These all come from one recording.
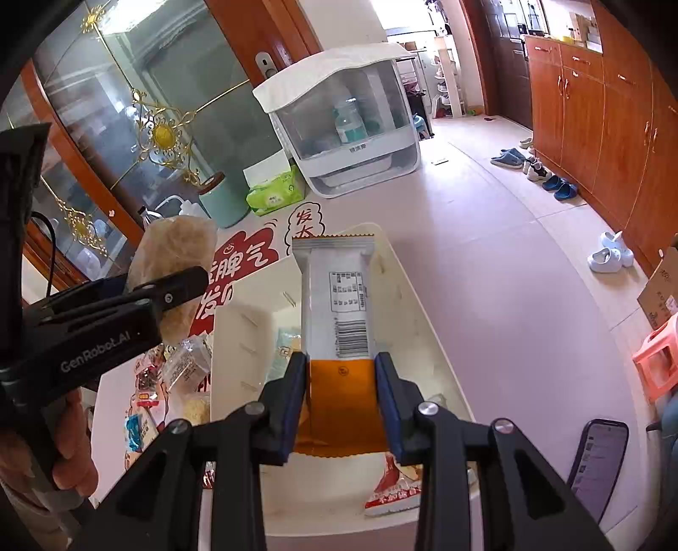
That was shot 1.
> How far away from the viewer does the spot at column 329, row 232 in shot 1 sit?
~47.5 centimetres
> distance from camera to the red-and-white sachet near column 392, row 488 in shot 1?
~16.6 centimetres
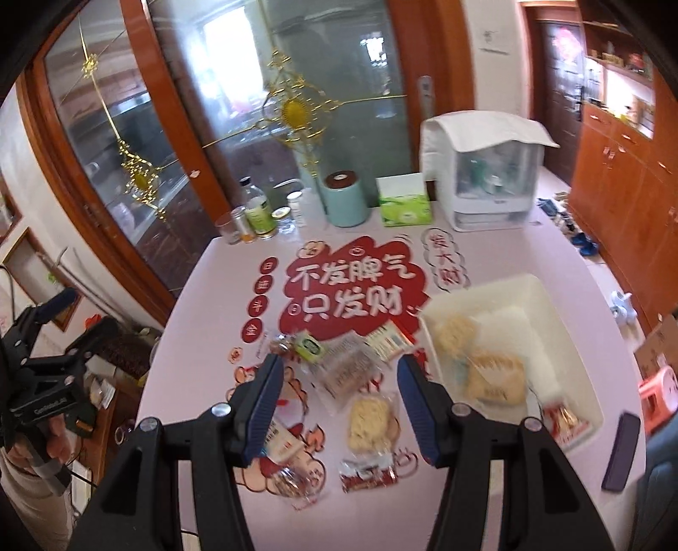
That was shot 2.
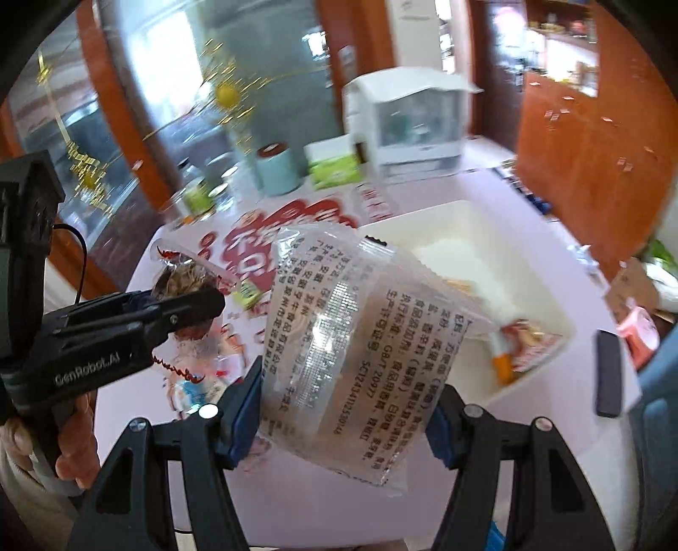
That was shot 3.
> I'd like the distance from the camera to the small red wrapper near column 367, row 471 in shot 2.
~31.1 centimetres
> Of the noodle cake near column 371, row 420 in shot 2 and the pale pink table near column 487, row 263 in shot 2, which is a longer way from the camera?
the pale pink table
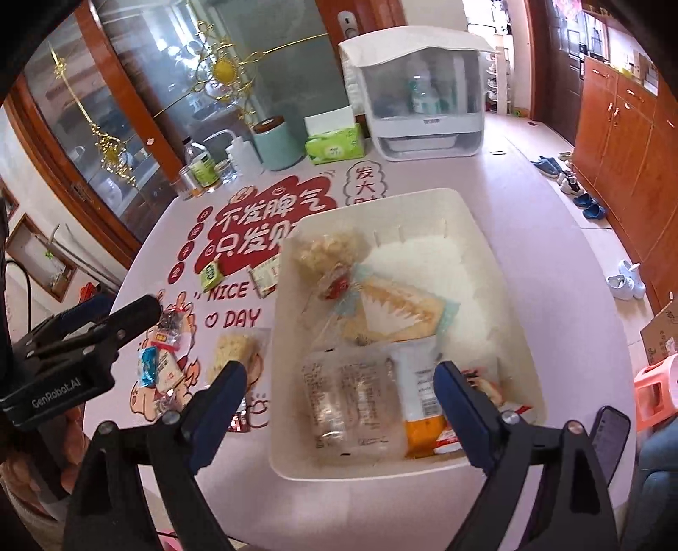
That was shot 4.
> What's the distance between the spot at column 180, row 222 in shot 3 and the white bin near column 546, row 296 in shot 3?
~94.0 centimetres
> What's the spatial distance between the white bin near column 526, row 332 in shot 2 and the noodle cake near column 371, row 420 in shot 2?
~33.1 centimetres
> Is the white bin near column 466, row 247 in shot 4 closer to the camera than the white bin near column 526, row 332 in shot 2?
yes
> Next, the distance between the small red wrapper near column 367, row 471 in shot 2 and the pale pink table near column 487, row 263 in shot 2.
~49.2 centimetres
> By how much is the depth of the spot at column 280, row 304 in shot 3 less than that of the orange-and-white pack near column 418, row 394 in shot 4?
13.4 centimetres
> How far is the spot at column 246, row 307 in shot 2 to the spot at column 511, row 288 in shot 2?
~57.1 centimetres
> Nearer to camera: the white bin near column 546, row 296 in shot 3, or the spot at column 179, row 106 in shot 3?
the white bin near column 546, row 296 in shot 3
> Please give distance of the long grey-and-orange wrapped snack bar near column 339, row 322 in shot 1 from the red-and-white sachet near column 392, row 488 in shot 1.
~16.0 centimetres
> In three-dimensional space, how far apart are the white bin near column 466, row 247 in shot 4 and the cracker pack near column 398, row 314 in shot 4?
~13.0 centimetres
